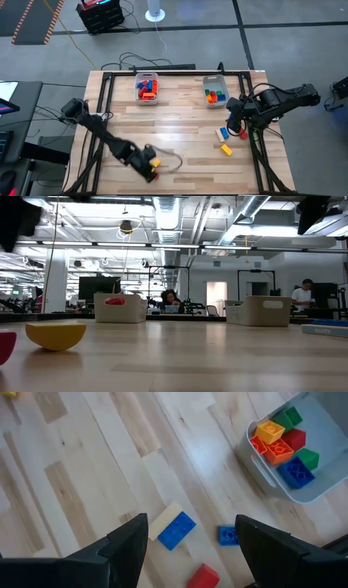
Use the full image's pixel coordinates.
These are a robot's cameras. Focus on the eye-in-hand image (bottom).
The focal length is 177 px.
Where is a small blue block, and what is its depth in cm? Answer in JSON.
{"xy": [228, 535], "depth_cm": 30.0}
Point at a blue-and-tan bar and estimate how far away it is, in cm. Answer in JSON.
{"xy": [173, 527], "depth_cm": 30.3}
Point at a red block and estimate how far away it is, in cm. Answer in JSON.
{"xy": [202, 576], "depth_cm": 28.7}
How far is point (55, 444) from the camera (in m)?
0.339
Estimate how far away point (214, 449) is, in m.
0.327
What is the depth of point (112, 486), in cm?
33.0
